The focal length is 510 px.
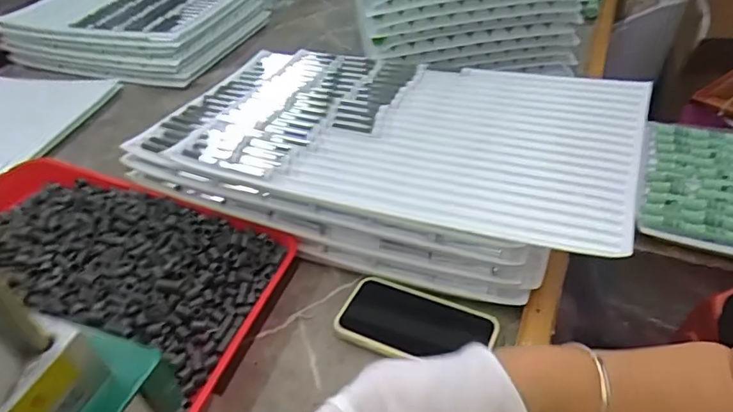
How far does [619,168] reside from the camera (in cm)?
51.6

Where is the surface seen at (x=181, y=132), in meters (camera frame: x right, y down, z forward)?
(-0.237, -0.094, 0.656)

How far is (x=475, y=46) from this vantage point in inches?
30.33

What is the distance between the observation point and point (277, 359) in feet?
1.647

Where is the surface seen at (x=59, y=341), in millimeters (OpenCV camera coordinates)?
(-112, 49, 187)

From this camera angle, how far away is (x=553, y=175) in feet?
1.691

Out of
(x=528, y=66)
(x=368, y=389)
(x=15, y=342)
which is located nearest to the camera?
(x=15, y=342)

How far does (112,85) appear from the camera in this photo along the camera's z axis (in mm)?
1024

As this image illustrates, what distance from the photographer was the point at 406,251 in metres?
0.518

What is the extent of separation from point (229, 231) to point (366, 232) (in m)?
0.172

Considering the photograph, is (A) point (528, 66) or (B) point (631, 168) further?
(A) point (528, 66)

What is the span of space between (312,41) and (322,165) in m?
0.580

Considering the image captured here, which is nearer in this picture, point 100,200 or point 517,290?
point 517,290

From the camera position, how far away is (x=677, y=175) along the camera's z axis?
87.5 centimetres

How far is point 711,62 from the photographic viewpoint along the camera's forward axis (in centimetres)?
147.2

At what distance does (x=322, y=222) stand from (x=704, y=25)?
137.4 centimetres

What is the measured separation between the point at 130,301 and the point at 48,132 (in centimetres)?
66.6

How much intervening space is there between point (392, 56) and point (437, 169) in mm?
285

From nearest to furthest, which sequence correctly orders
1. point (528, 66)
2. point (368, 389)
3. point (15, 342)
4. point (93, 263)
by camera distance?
point (15, 342) < point (368, 389) < point (93, 263) < point (528, 66)

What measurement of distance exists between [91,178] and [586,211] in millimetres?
583

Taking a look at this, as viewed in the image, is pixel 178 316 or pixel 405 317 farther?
pixel 405 317

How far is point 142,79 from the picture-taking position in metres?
1.023

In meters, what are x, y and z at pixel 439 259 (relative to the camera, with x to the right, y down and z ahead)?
(0.072, 0.053, 0.505)
